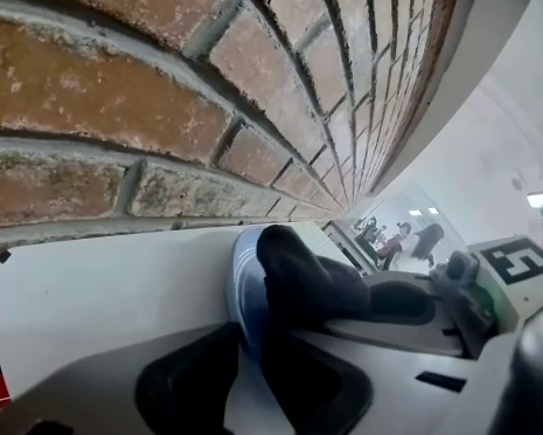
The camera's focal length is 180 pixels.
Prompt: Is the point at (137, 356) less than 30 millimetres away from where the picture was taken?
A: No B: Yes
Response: A

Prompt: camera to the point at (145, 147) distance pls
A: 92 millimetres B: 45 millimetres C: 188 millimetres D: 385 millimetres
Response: A

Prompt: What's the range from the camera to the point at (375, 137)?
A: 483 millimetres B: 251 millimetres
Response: A

